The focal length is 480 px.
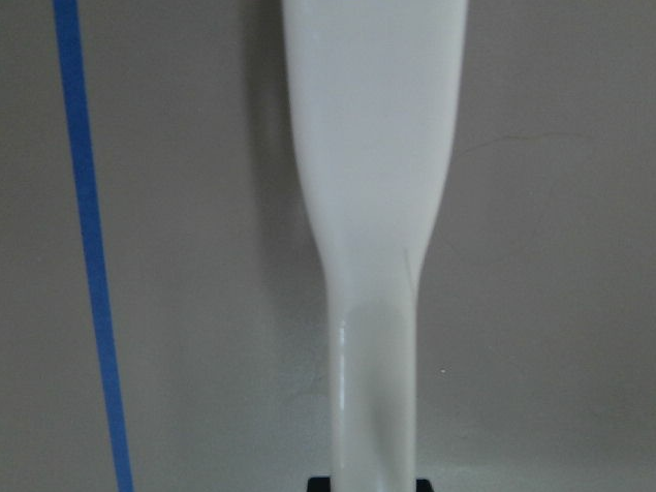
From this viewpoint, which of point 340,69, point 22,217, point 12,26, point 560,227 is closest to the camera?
point 340,69

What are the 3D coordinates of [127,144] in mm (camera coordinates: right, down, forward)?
(-95, -48, 226)

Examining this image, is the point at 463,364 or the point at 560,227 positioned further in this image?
the point at 463,364

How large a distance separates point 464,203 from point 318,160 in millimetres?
114

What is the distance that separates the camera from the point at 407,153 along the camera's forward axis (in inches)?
6.39

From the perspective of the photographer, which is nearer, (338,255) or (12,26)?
(338,255)

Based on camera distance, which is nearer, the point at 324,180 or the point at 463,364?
the point at 324,180

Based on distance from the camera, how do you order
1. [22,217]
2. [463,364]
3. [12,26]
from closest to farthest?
[12,26]
[22,217]
[463,364]

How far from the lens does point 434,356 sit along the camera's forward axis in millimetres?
289

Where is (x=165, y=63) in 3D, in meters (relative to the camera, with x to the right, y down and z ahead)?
(-0.072, -0.081, 0.213)

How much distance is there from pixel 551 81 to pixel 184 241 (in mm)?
197

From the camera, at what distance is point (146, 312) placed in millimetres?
264

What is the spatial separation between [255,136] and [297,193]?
0.113ft

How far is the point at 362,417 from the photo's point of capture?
16.8 centimetres

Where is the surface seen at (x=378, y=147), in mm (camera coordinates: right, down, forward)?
(17, -33, 160)

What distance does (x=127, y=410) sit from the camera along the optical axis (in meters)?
0.291

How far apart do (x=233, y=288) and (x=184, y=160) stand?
74mm

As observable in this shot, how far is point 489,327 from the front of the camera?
0.926 feet

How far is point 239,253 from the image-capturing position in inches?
9.95

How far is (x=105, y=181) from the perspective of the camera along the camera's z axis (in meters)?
0.233

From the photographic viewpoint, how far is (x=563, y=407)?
313 millimetres

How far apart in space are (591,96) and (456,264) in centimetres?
10.5

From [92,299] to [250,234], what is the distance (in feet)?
0.310
